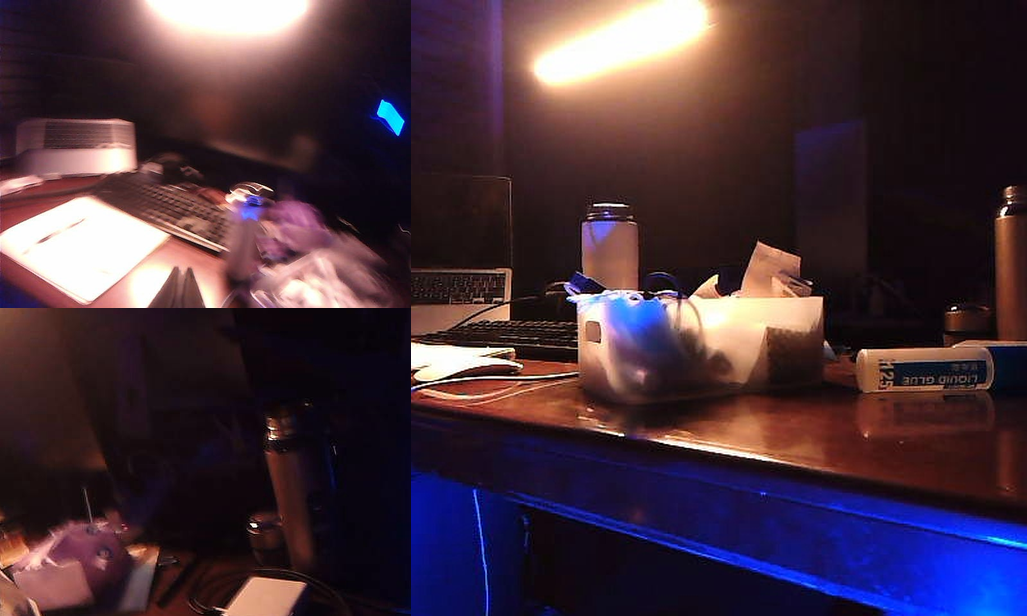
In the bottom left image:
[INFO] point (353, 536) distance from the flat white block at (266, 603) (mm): 196
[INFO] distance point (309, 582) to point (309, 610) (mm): 38
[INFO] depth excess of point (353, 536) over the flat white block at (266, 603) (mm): 127
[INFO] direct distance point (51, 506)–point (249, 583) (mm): 525
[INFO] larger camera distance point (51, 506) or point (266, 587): point (51, 506)
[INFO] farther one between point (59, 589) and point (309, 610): point (59, 589)
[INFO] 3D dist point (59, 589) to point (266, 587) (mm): 276
